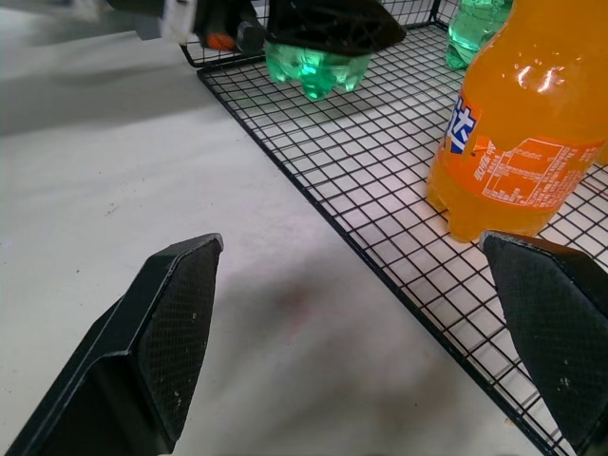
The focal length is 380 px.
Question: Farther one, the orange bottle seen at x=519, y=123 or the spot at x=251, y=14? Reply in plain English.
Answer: Of the orange bottle seen at x=519, y=123 and the spot at x=251, y=14, the more remote from the camera is the spot at x=251, y=14.

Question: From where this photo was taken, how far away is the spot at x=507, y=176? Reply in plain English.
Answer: Looking through the camera, the spot at x=507, y=176 is about 14.9 centimeters away.

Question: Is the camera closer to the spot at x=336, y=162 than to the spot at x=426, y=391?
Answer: no

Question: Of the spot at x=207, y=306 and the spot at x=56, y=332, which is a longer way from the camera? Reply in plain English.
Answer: Measured from the camera, the farther of the spot at x=207, y=306 and the spot at x=56, y=332 is the spot at x=56, y=332.

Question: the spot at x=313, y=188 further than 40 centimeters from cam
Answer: no

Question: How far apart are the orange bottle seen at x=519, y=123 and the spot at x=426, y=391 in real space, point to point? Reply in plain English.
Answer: The segment joining the orange bottle seen at x=519, y=123 and the spot at x=426, y=391 has a length of 10.4 centimeters.

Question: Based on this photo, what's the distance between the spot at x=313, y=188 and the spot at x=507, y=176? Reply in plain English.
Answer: The spot at x=313, y=188 and the spot at x=507, y=176 sit about 9.3 centimeters from each other.

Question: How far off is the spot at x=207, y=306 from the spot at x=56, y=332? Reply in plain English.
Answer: The direct distance between the spot at x=56, y=332 and the spot at x=207, y=306 works out to 8.4 centimeters.

